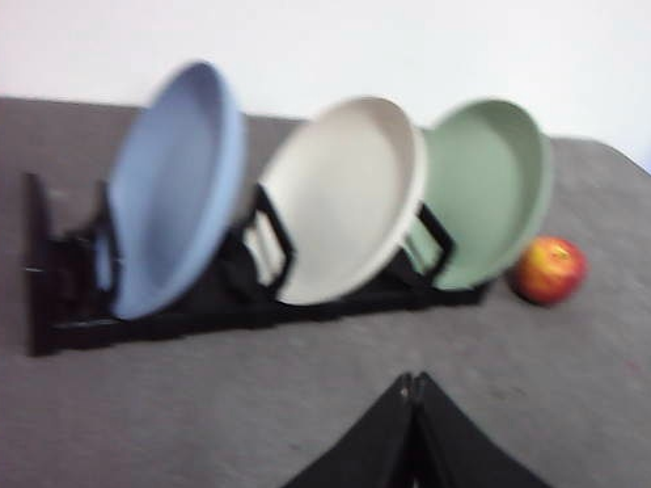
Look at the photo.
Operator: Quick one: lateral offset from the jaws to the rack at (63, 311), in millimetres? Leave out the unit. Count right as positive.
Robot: -252
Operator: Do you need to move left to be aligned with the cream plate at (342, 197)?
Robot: yes
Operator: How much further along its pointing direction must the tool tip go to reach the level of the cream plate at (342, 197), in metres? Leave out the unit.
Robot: 0.414
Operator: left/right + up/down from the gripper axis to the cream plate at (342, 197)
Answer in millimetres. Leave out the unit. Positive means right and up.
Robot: [-64, -53]
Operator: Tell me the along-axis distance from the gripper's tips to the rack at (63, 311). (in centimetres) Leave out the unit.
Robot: 27.9
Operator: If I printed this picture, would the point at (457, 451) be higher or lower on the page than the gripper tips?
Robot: lower
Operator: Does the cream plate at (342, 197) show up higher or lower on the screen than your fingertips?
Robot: higher
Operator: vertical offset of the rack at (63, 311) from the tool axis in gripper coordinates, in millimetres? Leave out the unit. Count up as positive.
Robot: -106
